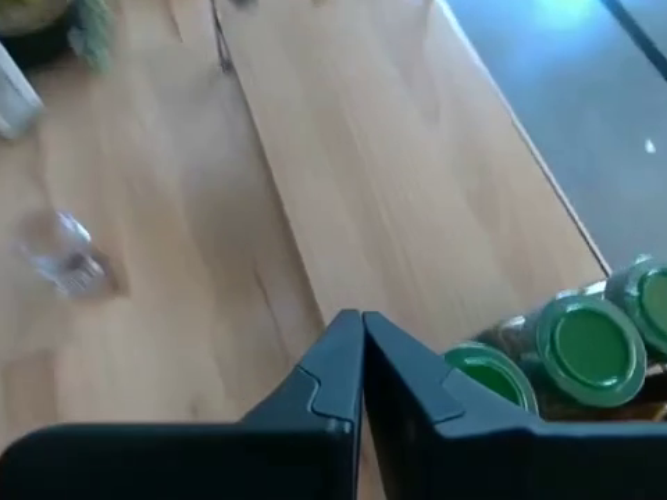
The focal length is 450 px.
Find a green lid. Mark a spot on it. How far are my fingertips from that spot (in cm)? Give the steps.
Where the fingertips would meet: at (362, 327), depth ≈ 10.9 cm
Green lid: at (591, 347), depth ≈ 17.1 cm
Ahead = object depth − fingertip depth = 17.1 − 10.9 = 6.2 cm
Right of the fingertips ≈ 9.4 cm
Down from the fingertips ≈ 1.9 cm
Total distance = √(ahead² + right² + down²) = √(6.2² + 9.4² + 1.9²) = 11.4 cm
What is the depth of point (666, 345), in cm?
17.4
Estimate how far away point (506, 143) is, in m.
0.344
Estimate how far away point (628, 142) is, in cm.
147.3
